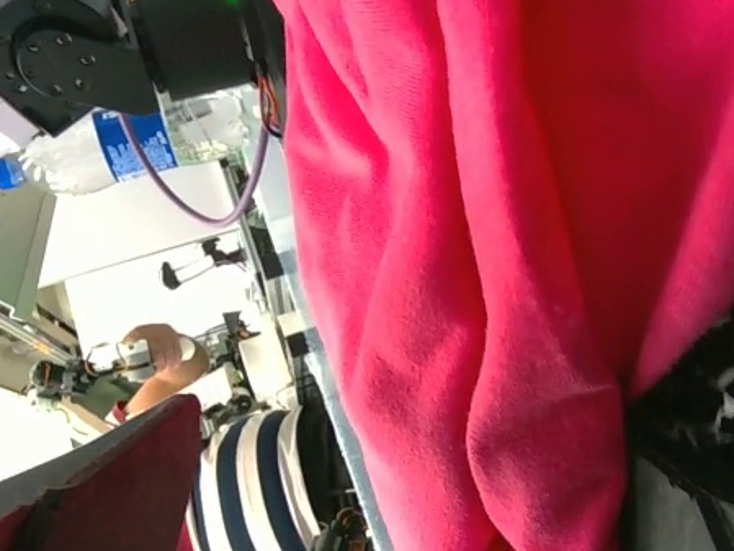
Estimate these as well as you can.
[INFO] depth reading for point (x=432, y=12): 10.4 cm
[INFO] point (x=725, y=506) distance from viewpoint: 7.8 cm
[INFO] point (x=520, y=378) depth value: 9.7 cm
[INFO] sensor-to-point (x=167, y=373) distance: 106.4 cm
